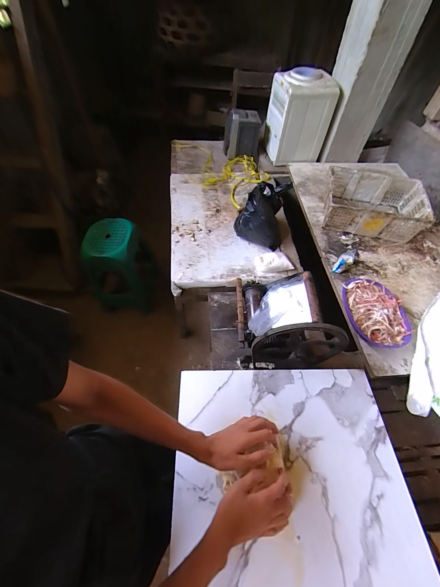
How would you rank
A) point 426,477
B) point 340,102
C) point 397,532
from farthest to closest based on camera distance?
point 340,102, point 426,477, point 397,532

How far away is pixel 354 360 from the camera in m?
0.957

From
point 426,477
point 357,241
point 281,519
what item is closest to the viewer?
point 281,519

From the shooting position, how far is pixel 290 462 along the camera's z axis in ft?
1.816

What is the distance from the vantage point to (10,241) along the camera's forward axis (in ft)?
4.859

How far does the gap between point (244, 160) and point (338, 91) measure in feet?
2.075

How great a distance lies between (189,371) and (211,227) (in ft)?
2.912

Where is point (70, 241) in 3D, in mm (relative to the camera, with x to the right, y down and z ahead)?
(-919, -321, 1548)

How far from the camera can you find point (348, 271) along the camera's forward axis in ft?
3.840

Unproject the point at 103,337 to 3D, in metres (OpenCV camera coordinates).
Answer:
(-0.733, 0.276, 1.579)

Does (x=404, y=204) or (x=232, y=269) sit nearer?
(x=232, y=269)

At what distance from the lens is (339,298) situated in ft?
3.556

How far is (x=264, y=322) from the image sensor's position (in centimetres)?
66.4

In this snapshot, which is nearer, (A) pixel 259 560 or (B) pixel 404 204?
(A) pixel 259 560

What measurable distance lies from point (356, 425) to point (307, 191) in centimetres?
135.1

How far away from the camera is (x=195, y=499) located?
50.7cm

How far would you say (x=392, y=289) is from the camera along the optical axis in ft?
3.737

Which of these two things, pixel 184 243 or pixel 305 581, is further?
pixel 184 243

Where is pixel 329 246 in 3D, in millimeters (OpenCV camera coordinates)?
(550, -239, 1275)

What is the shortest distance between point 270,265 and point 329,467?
78.5 centimetres

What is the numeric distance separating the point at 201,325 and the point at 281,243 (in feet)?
2.315

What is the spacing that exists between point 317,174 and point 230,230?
2.671 feet

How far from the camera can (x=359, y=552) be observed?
47.4cm
